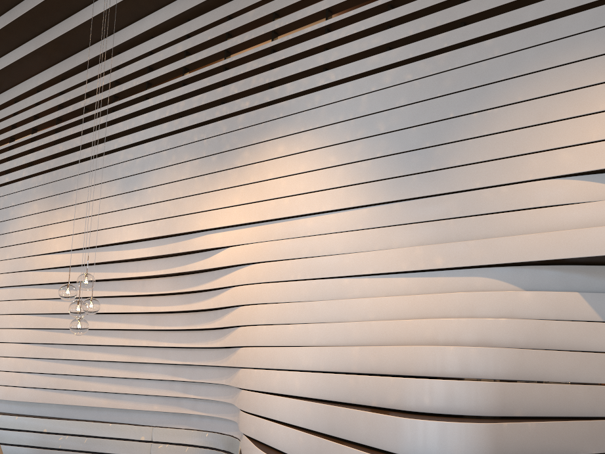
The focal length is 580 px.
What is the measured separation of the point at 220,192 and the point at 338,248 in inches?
57.1

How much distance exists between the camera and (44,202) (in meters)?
7.20

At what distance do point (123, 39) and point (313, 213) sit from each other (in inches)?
141

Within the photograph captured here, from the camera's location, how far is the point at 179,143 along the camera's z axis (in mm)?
5887

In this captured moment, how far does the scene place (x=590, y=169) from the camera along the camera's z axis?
11.7 ft

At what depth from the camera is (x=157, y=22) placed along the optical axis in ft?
21.3

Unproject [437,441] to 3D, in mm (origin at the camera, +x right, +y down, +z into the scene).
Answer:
(601, 946, 2489)

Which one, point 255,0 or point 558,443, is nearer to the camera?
point 558,443

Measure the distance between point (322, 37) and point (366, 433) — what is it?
3.42m

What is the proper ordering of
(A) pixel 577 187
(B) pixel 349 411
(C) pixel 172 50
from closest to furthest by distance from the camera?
(B) pixel 349 411 < (A) pixel 577 187 < (C) pixel 172 50

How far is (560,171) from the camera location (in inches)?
145

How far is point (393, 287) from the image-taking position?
4126 millimetres

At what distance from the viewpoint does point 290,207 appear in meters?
4.88

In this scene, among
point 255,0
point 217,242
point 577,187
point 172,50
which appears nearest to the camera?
point 577,187

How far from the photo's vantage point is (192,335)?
5892 millimetres

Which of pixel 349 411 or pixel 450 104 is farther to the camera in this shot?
pixel 450 104

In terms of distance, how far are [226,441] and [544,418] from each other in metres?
3.69

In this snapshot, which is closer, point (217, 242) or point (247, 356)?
point (247, 356)

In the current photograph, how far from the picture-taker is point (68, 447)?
6.54m

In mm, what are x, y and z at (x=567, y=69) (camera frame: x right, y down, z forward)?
(1658, -975, 3794)

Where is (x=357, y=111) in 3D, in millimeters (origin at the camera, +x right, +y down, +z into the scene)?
(426, -897, 4685)

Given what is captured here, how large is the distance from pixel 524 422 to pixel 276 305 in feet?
7.76

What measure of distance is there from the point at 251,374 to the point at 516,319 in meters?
2.20
